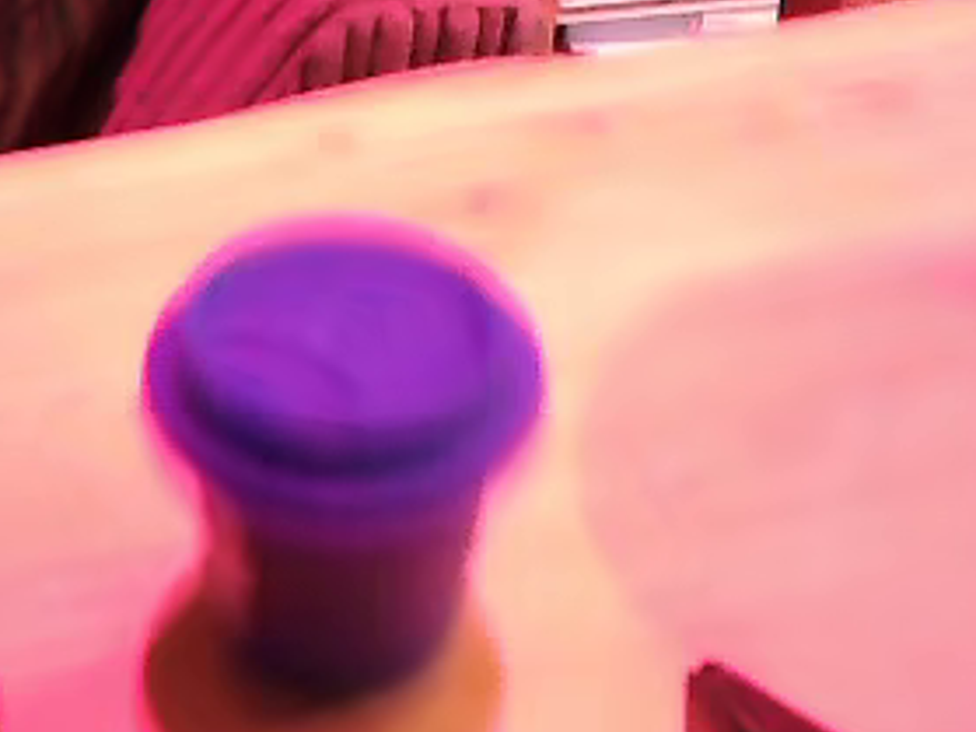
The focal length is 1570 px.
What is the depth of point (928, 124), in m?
0.233
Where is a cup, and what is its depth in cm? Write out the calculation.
Position in the image: (344, 376)
Endpoints: (204, 499), (539, 389)
Apparent size = √((539 - 204)² + (499 - 389)²) = 353 px
Physical size ≈ 3.0 cm
Depth = focal length · physical size / apparent size = 1570 · 3.0 / 353 = 13.3 cm
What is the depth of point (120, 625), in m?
0.170
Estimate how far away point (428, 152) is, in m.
0.230
